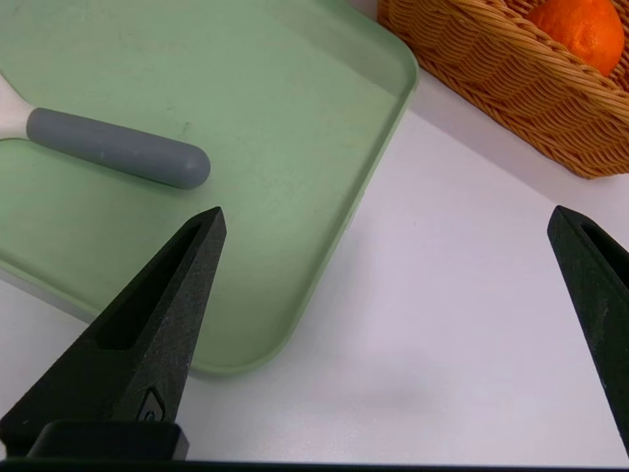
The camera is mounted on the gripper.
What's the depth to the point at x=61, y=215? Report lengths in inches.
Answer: It's roughly 9 inches from the lens.
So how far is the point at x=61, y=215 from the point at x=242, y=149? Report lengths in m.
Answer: They're about 0.10 metres apart.
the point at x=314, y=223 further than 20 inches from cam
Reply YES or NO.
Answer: NO.
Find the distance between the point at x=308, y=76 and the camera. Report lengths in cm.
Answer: The camera is 29 centimetres from the point at x=308, y=76.
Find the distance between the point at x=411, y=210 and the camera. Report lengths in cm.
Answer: The depth is 28 centimetres.
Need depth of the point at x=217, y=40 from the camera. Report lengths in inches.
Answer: It's roughly 11 inches from the lens.
